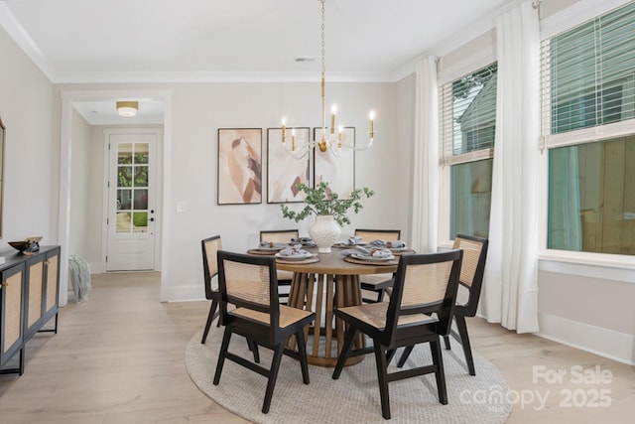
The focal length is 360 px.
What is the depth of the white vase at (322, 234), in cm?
258.0
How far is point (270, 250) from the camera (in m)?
2.532
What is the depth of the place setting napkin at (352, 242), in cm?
290.4
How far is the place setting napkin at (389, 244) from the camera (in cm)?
266.8
